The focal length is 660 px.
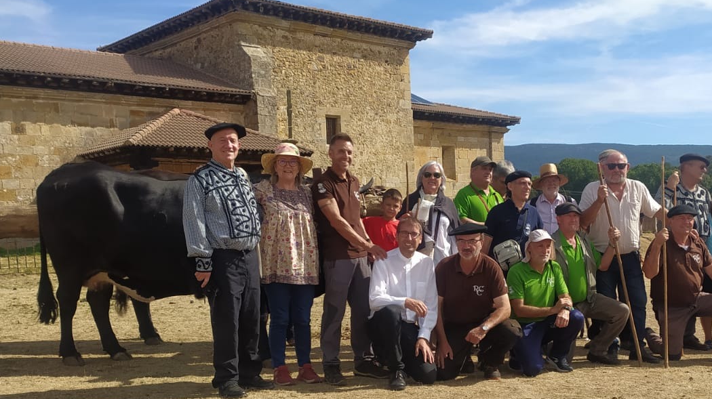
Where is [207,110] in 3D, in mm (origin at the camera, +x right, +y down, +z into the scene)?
(-4284, -2592, 19674)

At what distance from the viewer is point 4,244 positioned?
54.4 ft

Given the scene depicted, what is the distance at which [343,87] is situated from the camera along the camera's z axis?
2257cm

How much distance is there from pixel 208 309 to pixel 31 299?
2.70 meters

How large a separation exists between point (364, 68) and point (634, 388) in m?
19.5

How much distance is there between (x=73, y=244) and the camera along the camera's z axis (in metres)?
6.05

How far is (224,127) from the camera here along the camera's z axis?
470 centimetres

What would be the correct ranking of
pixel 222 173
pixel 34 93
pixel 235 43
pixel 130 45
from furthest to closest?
1. pixel 130 45
2. pixel 235 43
3. pixel 34 93
4. pixel 222 173

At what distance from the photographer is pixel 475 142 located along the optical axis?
27342 millimetres

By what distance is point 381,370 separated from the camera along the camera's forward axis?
17.2 ft

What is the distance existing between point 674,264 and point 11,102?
1610 cm

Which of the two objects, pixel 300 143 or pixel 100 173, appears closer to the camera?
pixel 100 173

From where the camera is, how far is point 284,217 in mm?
4894

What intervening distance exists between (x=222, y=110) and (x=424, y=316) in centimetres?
1611

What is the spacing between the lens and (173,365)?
5985mm

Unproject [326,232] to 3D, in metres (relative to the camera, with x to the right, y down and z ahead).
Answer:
(-0.22, 0.25, 5.06)

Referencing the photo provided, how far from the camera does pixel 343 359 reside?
613 centimetres

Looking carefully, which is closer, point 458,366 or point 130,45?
point 458,366

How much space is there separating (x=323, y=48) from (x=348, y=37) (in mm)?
1077

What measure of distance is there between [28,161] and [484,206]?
14.4 meters

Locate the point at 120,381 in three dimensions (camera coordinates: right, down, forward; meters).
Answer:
(-1.82, 1.41, 5.38)

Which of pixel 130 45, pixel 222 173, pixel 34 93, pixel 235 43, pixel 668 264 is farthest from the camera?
pixel 130 45

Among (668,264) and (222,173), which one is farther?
(668,264)
